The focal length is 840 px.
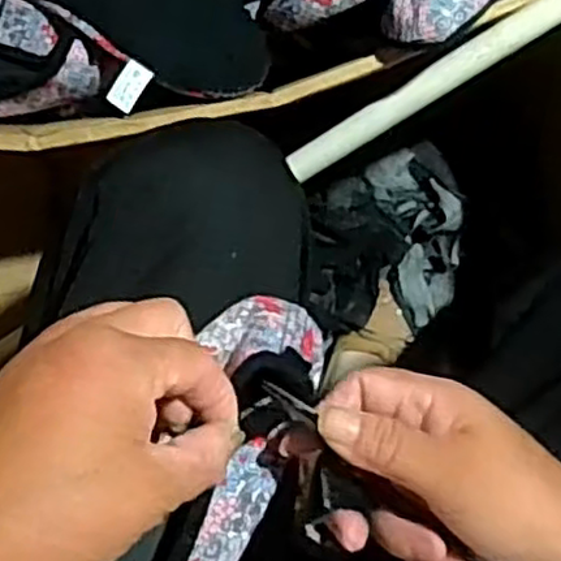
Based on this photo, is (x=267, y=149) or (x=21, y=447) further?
(x=267, y=149)

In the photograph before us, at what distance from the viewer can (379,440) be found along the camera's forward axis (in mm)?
361

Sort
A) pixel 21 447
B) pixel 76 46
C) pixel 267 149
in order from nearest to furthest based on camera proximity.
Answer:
pixel 21 447 → pixel 267 149 → pixel 76 46

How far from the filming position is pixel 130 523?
31.0 centimetres

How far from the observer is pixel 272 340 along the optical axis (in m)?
0.40

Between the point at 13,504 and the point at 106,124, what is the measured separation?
1.188 ft

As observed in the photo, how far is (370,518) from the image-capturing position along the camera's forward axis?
0.38m

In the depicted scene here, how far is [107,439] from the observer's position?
303mm

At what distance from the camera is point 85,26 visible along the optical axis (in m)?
0.60

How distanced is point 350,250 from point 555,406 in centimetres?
34.8

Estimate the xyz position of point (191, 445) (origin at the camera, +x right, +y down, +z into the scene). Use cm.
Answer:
(-3.4, 6.1, 33.7)

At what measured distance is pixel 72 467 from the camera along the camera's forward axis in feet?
0.97

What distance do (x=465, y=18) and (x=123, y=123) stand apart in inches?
10.04

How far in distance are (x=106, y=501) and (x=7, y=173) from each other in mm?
629

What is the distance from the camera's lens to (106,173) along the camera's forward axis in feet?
1.69

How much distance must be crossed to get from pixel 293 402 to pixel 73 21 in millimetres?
366

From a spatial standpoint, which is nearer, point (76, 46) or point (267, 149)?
point (267, 149)

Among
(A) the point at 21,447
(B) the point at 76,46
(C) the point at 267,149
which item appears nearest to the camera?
(A) the point at 21,447

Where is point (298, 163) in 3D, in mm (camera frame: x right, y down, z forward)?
(14, -93, 660)

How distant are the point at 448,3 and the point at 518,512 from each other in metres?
0.35

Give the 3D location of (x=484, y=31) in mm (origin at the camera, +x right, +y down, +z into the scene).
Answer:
(153, -185, 603)

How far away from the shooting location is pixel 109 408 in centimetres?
30.6

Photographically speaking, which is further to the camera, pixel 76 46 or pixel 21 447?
pixel 76 46
